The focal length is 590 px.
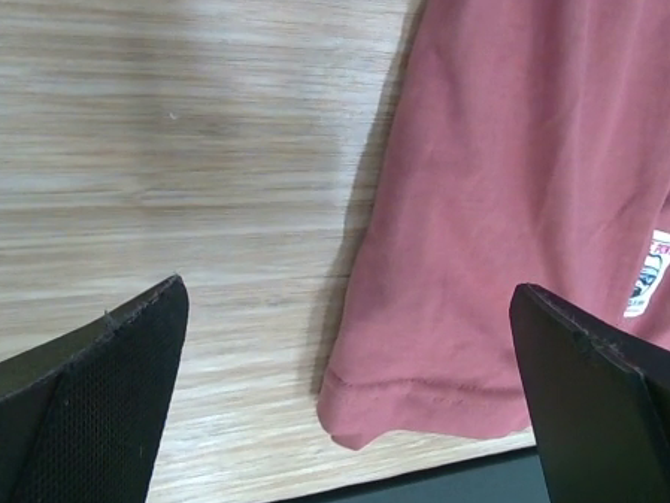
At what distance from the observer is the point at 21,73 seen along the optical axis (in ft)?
0.513

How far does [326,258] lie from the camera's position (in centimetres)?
20.6

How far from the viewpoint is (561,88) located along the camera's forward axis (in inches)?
7.67

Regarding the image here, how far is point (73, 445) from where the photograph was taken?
92 mm

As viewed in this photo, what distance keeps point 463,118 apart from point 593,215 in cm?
7.4

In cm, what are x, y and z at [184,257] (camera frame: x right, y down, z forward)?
(-4.8, 0.2, 19.0)

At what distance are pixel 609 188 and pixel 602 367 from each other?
152 millimetres

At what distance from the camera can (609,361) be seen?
91 mm

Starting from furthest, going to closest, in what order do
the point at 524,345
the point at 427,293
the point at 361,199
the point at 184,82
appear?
the point at 427,293 > the point at 361,199 > the point at 184,82 > the point at 524,345

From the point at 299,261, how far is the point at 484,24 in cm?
10.1

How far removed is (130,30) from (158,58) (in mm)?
10

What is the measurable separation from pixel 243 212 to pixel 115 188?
0.039 meters

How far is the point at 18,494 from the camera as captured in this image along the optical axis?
7.8cm

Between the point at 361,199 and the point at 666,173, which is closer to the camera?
the point at 361,199

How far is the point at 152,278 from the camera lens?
189mm

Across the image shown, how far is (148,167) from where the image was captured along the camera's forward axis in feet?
0.577

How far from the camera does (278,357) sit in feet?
0.706

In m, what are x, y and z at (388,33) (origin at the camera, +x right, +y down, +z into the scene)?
(0.017, -0.069, 0.181)

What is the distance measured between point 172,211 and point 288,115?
0.153ft

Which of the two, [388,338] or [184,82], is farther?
[388,338]

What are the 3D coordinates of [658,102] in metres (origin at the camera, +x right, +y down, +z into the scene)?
(0.123, -0.057, 0.213)

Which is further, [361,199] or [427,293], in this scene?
[427,293]

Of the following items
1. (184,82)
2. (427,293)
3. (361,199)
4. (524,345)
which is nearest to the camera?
(524,345)
